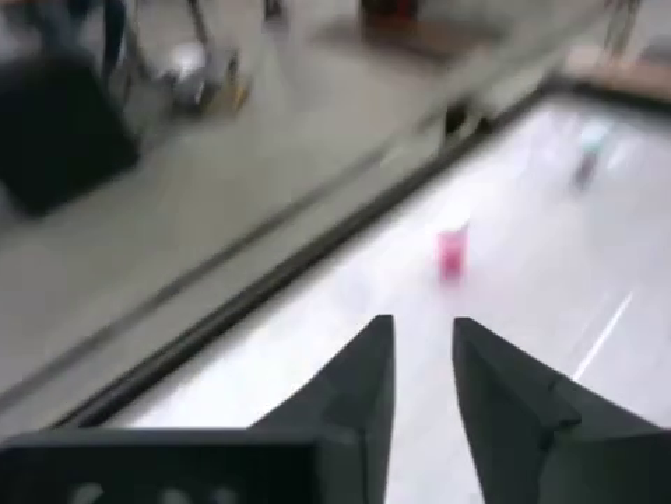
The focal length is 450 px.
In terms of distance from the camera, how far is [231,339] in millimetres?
409

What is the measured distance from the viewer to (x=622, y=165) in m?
0.468

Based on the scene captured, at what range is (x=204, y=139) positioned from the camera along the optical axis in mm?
2072

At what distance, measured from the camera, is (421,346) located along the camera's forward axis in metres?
0.362

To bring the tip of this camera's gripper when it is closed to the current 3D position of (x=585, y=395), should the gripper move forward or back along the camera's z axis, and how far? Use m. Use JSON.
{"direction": "back", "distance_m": 0.044}

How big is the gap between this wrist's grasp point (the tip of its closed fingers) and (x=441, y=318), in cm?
28.1

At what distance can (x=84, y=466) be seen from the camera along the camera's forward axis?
0.038 meters

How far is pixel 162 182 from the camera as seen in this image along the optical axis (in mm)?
1849

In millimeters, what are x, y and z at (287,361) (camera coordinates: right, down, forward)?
(-39, 91, 380)

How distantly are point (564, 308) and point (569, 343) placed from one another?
34 mm

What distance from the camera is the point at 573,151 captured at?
0.501m

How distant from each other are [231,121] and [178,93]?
43.1 centimetres

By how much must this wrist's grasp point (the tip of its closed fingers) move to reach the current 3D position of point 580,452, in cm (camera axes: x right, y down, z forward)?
(0.7, 0.3, -5.8)

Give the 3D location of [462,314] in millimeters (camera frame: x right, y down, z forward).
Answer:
(108, 53, 376)

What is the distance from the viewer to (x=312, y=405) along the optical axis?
6.5 cm

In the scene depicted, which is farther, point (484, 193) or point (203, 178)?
point (203, 178)

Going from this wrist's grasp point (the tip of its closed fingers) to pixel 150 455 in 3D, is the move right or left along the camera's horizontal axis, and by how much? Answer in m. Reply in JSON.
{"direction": "left", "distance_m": 0.036}

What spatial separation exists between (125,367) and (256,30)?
316.9 centimetres

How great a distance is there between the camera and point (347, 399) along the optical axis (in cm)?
6.6

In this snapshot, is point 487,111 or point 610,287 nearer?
point 610,287

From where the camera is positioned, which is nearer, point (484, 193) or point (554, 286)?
point (554, 286)

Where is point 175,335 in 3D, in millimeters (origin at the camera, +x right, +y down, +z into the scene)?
(-140, 74, 416)

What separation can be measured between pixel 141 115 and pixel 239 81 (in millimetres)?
525

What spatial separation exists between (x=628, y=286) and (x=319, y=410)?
38.8 centimetres

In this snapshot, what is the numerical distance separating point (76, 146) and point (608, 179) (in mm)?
1566

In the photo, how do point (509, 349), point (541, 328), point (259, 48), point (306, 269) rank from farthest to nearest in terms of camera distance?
point (259, 48), point (306, 269), point (541, 328), point (509, 349)

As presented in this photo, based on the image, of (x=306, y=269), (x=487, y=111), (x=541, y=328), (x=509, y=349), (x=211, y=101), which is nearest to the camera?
(x=509, y=349)
